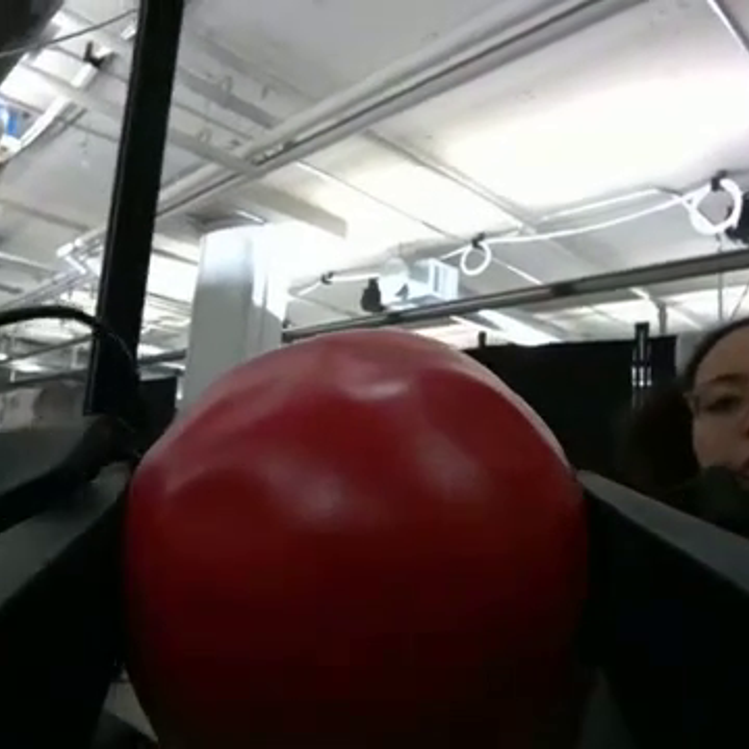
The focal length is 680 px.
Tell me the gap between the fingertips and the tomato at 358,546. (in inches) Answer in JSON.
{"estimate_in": 1.3}

